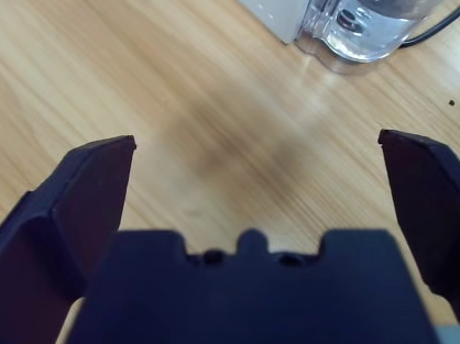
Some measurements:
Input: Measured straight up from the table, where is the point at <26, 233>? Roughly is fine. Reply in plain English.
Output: The point at <26, 233> is 18cm above the table.
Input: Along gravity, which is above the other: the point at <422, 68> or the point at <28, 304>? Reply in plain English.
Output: Of the point at <422, 68> and the point at <28, 304>, the point at <28, 304> is higher.
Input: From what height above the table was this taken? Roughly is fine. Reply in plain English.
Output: The lens's height over the table is 25cm.
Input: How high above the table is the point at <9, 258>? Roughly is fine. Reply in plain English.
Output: Relative to the table, the height of the point at <9, 258> is 18cm.
